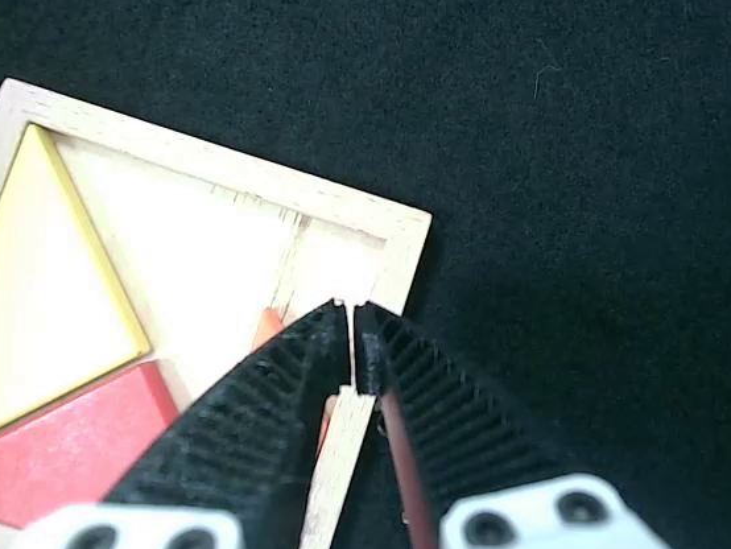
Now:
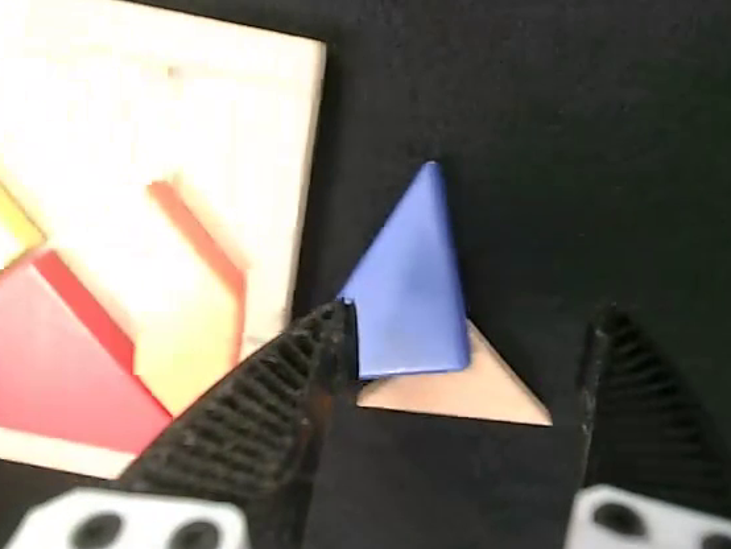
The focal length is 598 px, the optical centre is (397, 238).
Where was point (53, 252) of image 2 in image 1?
[155, 363]
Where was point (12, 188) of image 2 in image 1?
[137, 300]
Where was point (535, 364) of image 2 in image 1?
hidden
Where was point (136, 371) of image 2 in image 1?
hidden
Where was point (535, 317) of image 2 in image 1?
hidden
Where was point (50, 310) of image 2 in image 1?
[140, 415]
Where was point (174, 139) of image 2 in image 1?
[290, 275]
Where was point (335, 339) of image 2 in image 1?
on the gripper
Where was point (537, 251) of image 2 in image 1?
[583, 410]
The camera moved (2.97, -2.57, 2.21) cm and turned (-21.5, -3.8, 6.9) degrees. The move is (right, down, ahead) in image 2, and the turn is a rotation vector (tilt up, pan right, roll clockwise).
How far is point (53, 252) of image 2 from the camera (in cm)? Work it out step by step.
Same point in image 1: (155, 363)
Lens distortion: small
Without the rotation = (155, 363) rotated by (21.5, 3.8, -6.9) degrees = (206, 161)
Shift in x = 206 - 53 = 153 px
Pixels from centre = 206 - 397 = -191 px
Depth = (focal length * move right - pixels from centre * move ahead) / shift = (598 * 2.97 - (-191) * 2.21) / 153 = (1776.06 - (-422.11)) / 153 = 2198.17 / 153 = 14.4 cm
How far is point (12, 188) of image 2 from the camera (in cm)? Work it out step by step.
Same point in image 1: (137, 300)
Lens distortion: small
Without the rotation = (137, 300) rotated by (21.5, 3.8, -6.9) degrees = (174, 102)
Shift in x = 174 - 12 = 162 px
Pixels from centre = 174 - 397 = -223 px
Depth = (focal length * move right - pixels from centre * move ahead) / shift = (598 * 2.97 - (-223) * 2.21) / 162 = (1776.06 - (-492.83)) / 162 = 2268.89 / 162 = 14.0 cm
